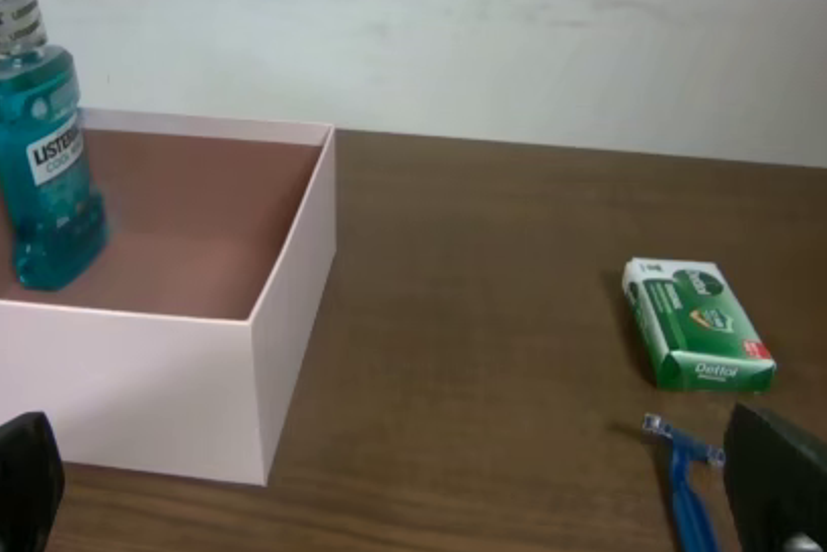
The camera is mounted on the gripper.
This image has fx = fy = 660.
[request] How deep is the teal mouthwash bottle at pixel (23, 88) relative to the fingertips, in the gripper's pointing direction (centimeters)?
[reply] Around 26.2 centimeters
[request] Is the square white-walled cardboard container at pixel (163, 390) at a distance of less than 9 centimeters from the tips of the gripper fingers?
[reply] No
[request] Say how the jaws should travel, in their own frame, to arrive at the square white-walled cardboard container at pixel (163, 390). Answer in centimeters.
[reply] Left by 8.5 centimeters, then down by 10.3 centimeters, then forward by 13.3 centimeters
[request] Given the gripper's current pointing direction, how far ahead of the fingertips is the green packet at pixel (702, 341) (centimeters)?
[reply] Around 20.9 centimeters
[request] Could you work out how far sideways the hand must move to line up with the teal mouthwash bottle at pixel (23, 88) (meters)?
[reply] Left by 0.185 meters
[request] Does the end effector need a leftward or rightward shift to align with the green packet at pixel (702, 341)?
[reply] Right
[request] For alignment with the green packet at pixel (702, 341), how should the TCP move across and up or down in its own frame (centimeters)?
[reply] Right by 16.8 centimeters, then down by 13.4 centimeters
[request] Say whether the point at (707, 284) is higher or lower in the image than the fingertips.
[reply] Higher
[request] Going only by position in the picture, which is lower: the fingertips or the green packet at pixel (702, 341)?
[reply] The fingertips
